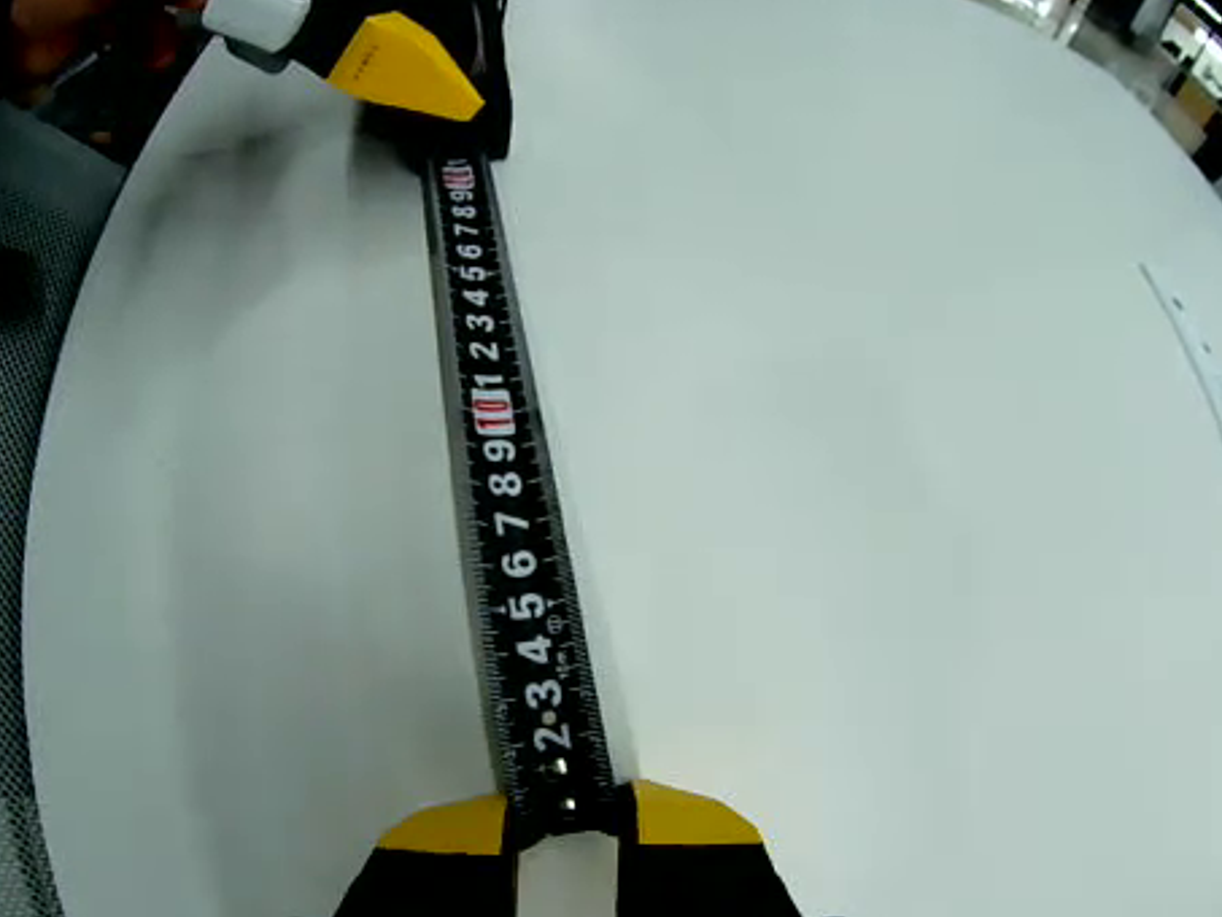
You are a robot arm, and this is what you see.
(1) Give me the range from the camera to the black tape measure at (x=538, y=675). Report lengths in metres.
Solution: About 0.114 metres from the camera.
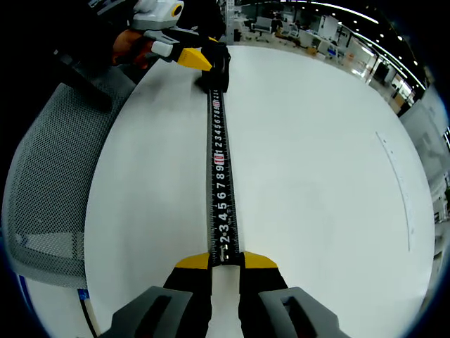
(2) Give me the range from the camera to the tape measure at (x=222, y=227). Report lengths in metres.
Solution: About 0.116 metres from the camera.
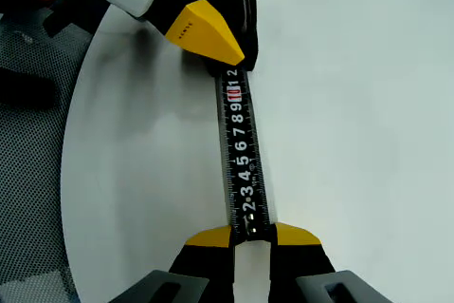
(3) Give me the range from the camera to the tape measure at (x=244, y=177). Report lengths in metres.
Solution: About 0.119 metres from the camera.
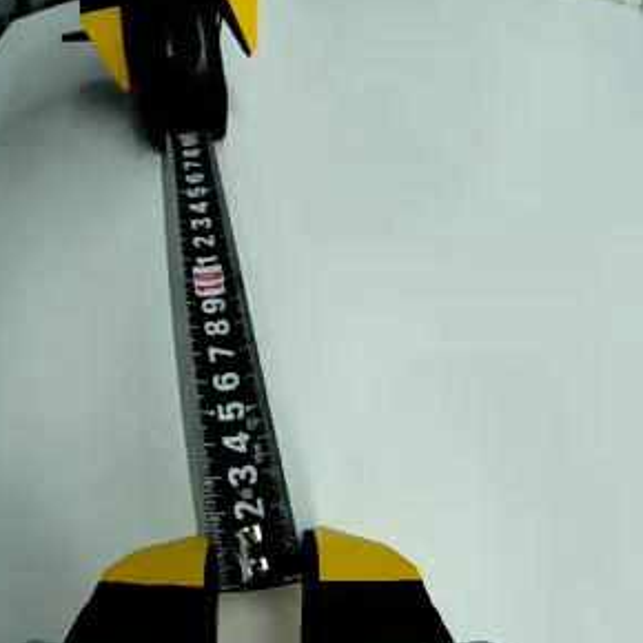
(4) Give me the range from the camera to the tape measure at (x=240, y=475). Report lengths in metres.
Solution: About 0.125 metres from the camera.
